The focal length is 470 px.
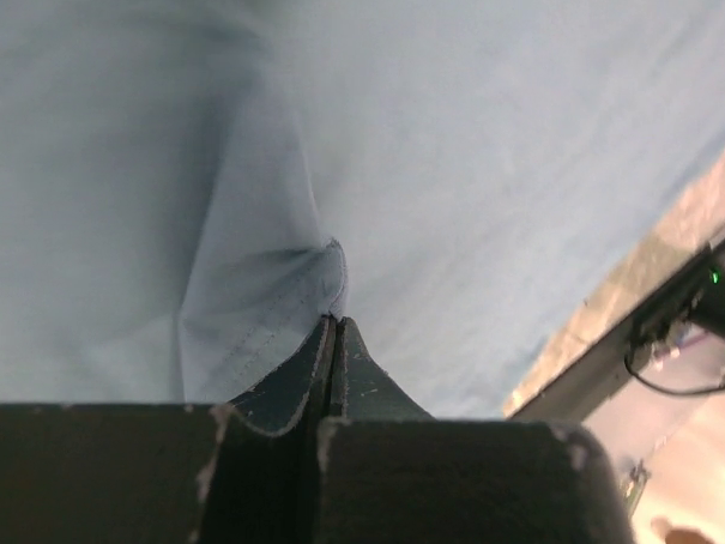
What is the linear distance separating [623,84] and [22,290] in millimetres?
272

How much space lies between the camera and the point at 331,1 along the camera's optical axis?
13.4 cm

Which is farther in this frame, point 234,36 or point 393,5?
point 393,5

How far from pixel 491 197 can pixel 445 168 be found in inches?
1.52

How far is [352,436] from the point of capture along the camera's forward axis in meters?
0.03

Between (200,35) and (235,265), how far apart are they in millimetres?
69

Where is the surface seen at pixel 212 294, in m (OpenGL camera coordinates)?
(-0.050, -0.007, -0.156)

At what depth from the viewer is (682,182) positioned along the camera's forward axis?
1.117 feet

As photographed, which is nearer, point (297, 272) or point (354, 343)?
point (354, 343)

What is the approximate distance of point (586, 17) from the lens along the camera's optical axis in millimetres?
199

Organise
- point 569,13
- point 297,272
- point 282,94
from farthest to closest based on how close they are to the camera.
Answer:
1. point 569,13
2. point 297,272
3. point 282,94

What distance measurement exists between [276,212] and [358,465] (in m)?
0.13

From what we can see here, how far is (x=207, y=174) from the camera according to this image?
13.7 cm

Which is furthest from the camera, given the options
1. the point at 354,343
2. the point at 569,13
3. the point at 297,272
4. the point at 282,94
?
the point at 569,13

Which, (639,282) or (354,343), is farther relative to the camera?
(639,282)

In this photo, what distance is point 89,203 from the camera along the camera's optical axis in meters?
0.12

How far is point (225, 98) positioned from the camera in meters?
0.13

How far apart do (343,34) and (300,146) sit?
3.6 cm

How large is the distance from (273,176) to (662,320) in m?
0.44

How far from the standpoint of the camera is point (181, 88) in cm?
12.2

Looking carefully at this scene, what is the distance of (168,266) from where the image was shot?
0.473 ft

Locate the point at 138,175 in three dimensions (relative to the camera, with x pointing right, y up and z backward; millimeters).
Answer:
(-61, 26, -126)

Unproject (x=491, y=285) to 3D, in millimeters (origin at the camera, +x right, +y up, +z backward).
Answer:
(71, -8, -257)
